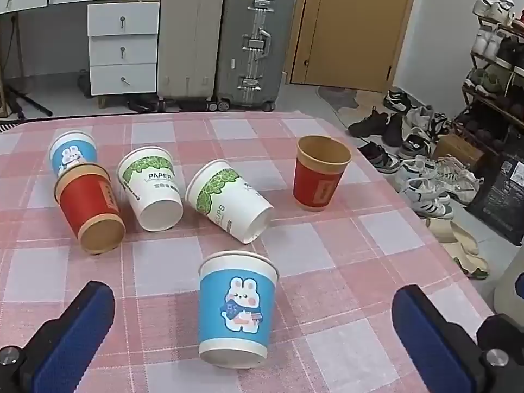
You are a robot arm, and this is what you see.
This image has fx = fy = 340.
Question: What width must the gripper clear to close on the blue bunny cup @ (x=238, y=282)?
1: 29mm
2: 86mm
3: 42mm
4: 60mm
Answer: 4

Question: What width must the gripper clear to close on the red cup @ (x=310, y=169)?
1: 59mm
2: 95mm
Answer: 1

Question: How long is the red cup @ (x=310, y=169), measured along its longest visible side?
1: 27mm
2: 102mm
3: 53mm
Answer: 2

Question: Give me the depth of the blue bunny cup @ (x=238, y=282).
1: 525mm
2: 260mm
3: 370mm
4: 183mm
Answer: 2

Question: What is the distance between the blue bunny cup @ (x=238, y=282) and the red cup @ (x=310, y=169), measured point to point?
1: 345mm
2: 113mm
3: 197mm
4: 65mm
Answer: 3

